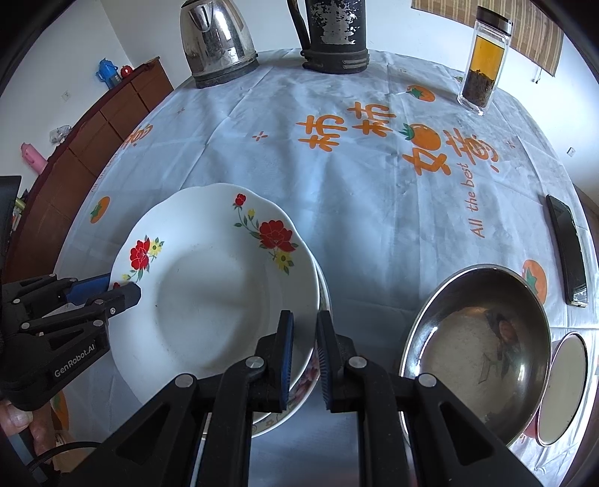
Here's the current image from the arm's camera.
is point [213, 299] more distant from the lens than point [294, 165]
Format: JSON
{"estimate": false}
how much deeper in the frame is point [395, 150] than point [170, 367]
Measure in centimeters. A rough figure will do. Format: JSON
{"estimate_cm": 8}
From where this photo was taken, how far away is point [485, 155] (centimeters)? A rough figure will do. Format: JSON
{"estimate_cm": 22}
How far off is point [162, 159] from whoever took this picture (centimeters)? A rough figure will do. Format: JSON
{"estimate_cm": 28}
